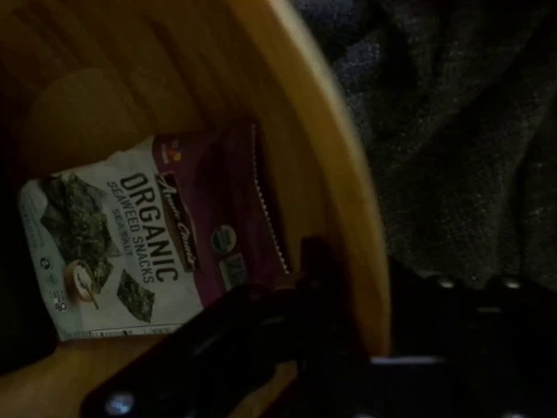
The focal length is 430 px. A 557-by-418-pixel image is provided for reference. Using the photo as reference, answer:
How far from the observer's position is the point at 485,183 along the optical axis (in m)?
0.264

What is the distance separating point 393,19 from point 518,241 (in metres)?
0.173

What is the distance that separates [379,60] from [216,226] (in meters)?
0.142

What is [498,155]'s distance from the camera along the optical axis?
26.1cm

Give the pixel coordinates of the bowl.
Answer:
[327,157]

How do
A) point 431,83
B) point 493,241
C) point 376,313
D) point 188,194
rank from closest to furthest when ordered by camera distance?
1. point 376,313
2. point 188,194
3. point 431,83
4. point 493,241

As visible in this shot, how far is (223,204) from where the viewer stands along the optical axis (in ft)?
0.584

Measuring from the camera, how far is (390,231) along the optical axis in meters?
0.270

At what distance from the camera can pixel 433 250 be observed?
27.2cm

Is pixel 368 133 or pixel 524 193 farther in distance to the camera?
pixel 524 193

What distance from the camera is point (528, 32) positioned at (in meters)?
0.249

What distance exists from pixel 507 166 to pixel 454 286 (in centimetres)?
17.1

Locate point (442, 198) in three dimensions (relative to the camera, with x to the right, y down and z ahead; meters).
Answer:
(0.101, -0.007, 0.267)

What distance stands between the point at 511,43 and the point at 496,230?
0.367 ft

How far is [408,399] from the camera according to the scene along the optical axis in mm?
85

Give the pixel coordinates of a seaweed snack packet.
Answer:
(141,244)

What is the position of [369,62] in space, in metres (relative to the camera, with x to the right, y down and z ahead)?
(0.052, -0.084, 0.248)

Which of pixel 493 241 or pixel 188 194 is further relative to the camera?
pixel 493 241

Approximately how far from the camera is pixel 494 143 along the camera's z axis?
261mm
